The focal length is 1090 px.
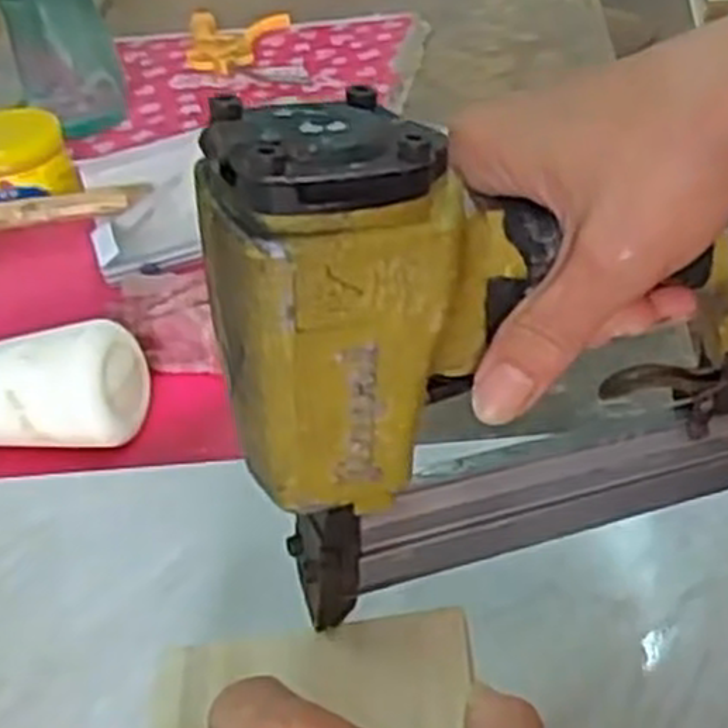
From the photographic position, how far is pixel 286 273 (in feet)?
0.856

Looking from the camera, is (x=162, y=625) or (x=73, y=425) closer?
(x=162, y=625)

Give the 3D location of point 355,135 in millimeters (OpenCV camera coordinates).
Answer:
(-1, -56, 272)

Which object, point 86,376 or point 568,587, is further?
point 86,376

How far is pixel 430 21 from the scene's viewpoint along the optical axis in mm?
1067

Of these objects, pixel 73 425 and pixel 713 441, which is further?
pixel 73 425

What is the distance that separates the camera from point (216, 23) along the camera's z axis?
45.27 inches

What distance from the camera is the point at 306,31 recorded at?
1.104 m

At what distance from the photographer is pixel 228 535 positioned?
1.674 feet

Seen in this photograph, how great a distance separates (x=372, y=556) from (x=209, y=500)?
200 millimetres

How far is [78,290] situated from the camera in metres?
0.775

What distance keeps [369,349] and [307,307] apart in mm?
22

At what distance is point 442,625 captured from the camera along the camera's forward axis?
366 mm

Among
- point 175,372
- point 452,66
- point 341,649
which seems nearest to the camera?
point 341,649

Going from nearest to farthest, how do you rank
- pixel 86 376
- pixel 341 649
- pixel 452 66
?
pixel 341 649
pixel 86 376
pixel 452 66

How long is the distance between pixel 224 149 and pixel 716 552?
285 mm

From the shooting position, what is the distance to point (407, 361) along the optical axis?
0.287 m

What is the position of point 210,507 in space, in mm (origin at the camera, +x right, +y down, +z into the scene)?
(-69, 68, 528)

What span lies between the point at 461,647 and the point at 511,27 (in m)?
0.791

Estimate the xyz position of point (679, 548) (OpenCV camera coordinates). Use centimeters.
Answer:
(13.4, 7.9, 44.8)

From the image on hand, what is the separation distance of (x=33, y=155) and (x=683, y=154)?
64.8 centimetres

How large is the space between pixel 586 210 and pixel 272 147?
84mm

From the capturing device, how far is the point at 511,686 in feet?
1.351
